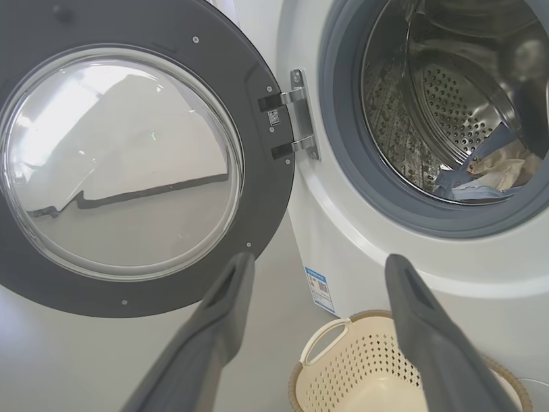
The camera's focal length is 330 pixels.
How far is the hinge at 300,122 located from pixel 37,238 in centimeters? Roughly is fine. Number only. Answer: 40
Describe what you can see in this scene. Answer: A front-loading washing machine stands with its round door swung open to the left, and a few pieces of fabric lie inside the metal drum. Below the opening is a cream-colored basket with small holes. Two dark gripper fingers reach in from the bottom of the view.
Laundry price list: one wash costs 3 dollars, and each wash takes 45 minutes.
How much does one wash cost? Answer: One wash costs 3 dollars.
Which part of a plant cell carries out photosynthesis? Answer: The chloroplast
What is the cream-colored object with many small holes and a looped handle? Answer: A laundry basket
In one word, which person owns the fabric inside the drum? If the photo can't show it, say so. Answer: Unknown
